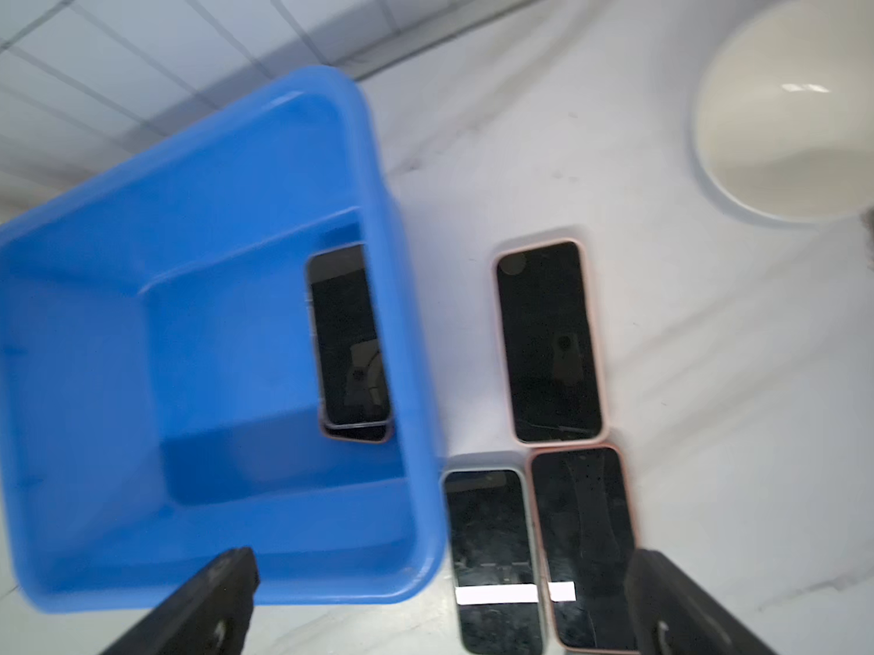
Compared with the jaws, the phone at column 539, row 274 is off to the right.
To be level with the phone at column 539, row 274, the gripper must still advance 24.2 cm.
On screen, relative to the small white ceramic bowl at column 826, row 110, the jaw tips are lower.
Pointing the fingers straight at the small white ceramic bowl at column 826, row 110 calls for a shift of 25.9 cm to the right and 10.6 cm up.
